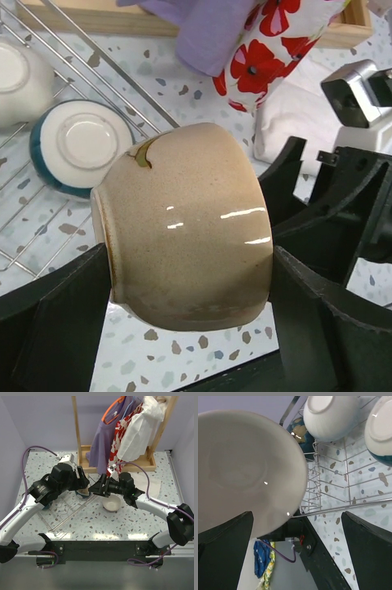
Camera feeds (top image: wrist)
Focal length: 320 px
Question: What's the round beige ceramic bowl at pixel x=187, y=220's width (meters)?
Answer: 0.069

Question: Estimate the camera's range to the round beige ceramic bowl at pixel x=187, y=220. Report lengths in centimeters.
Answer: 13.0

